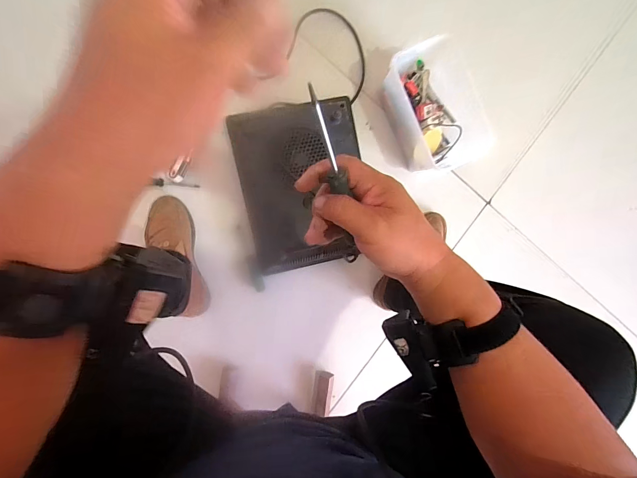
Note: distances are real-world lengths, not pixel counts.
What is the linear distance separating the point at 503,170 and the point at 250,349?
769 mm

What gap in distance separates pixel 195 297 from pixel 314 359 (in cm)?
31.9

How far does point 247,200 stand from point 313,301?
28.4 cm

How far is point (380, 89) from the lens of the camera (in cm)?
72.3

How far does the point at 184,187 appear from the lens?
68.2 centimetres

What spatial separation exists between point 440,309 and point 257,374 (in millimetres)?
603

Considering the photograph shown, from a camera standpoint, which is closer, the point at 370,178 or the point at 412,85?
the point at 370,178

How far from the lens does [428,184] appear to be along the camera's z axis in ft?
2.532

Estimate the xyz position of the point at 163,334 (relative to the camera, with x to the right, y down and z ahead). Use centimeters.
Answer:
(-32.1, 19.7, 65.7)

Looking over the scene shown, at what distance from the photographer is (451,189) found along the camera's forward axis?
77.1 centimetres

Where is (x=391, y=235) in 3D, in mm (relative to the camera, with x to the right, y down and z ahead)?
(57, -2, 247)

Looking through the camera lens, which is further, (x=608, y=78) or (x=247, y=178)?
(x=608, y=78)

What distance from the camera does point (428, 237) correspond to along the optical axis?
0.856ft

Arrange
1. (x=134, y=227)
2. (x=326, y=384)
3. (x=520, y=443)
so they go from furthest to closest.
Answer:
(x=326, y=384), (x=134, y=227), (x=520, y=443)

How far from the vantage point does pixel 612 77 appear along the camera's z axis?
2.585 feet

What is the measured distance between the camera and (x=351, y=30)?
72.2 centimetres

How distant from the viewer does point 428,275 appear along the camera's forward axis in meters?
0.260

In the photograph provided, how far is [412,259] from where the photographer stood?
254mm

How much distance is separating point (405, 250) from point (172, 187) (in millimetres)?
580

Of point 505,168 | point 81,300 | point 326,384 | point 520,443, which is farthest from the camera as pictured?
point 505,168

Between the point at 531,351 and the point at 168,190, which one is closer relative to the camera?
the point at 531,351

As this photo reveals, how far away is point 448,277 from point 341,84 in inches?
23.79

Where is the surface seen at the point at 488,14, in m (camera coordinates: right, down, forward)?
(0.450, -0.594, 0.844)
